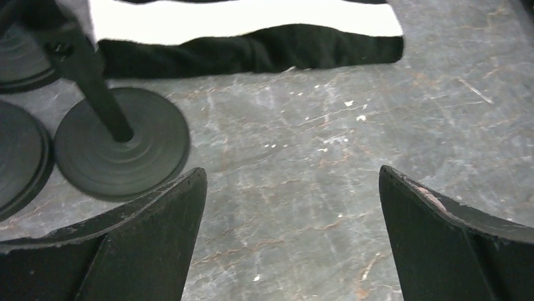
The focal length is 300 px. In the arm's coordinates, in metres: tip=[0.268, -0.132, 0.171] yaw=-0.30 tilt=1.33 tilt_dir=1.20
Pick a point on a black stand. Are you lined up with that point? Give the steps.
Black stand: at (122, 137)
Going straight down, the gripper lands at: (245, 223)
Error right in the picture ≈ -0.114 m
Error up in the picture ≈ 0.061 m
Picture right, in the arm's axes = (cos(yaw), sin(yaw)) = (cos(-0.30), sin(-0.30)) = (0.955, -0.296)
Picture up, in the arm's axes = (-sin(yaw), cos(yaw)) = (0.296, 0.955)
Move = error right * picture right + error up * picture up = -0.114 * (0.955, -0.296) + 0.061 * (0.296, 0.955) = (-0.091, 0.092) m
New position = tip + move = (0.268, -0.132) + (-0.091, 0.092) = (0.177, -0.040) m
Length of the move = sqrt((-0.091)^2 + 0.092^2) = 0.129 m
Lined up (within 0.02 m)? 0.129 >= 0.02, so no
